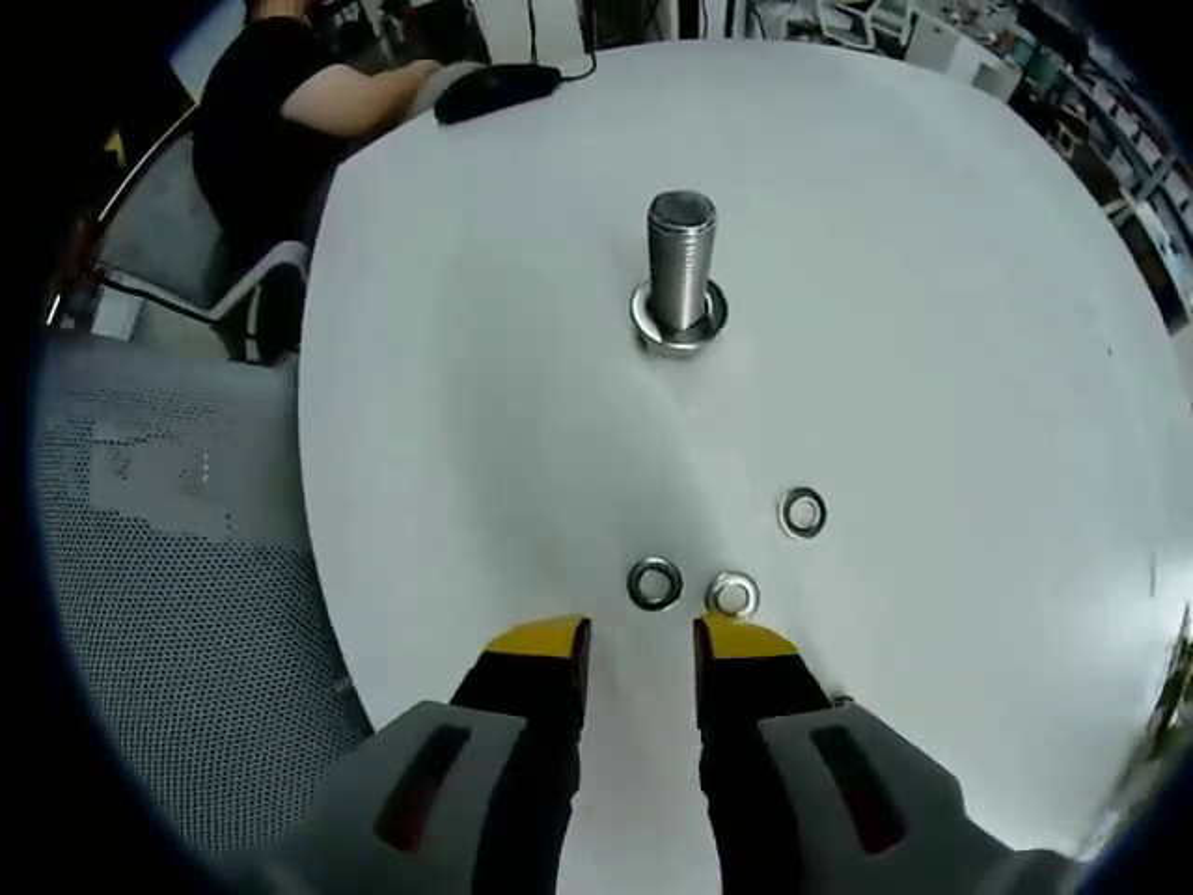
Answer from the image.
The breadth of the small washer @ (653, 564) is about 2 centimetres.
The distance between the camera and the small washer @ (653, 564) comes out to 14 centimetres.
